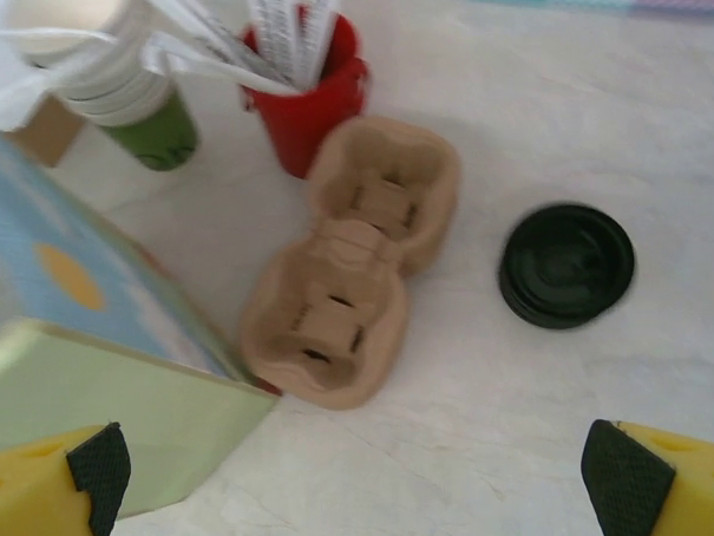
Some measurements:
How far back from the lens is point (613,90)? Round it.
Depth: 45 centimeters.
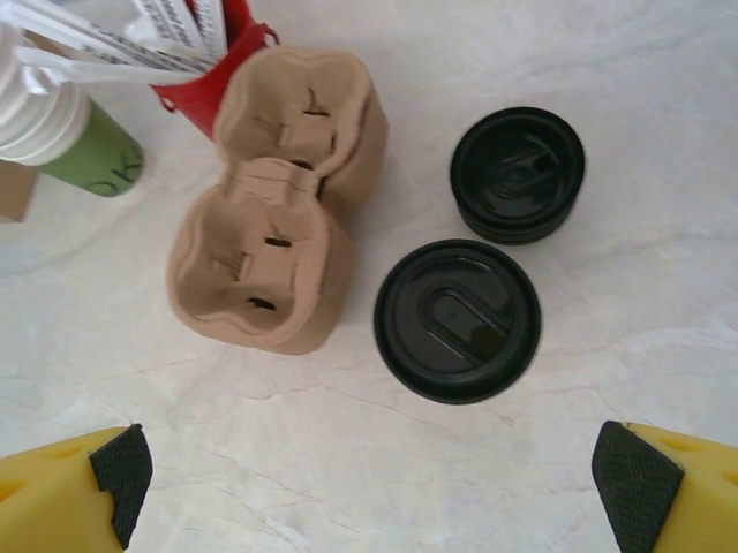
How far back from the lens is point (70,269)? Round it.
Depth: 45 centimeters.
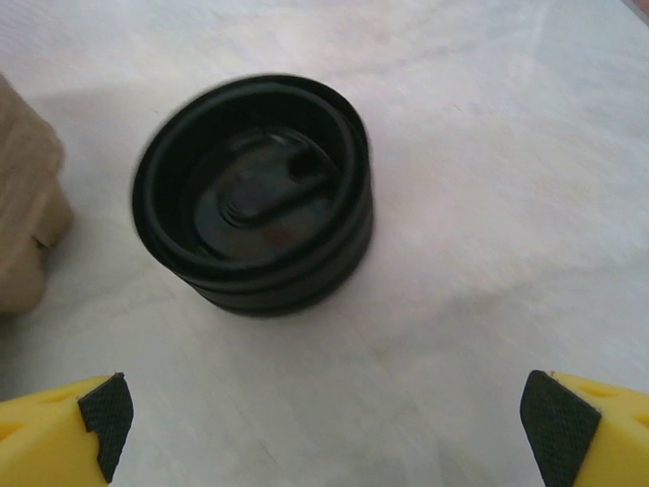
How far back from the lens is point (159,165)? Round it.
Depth: 15 centimeters.
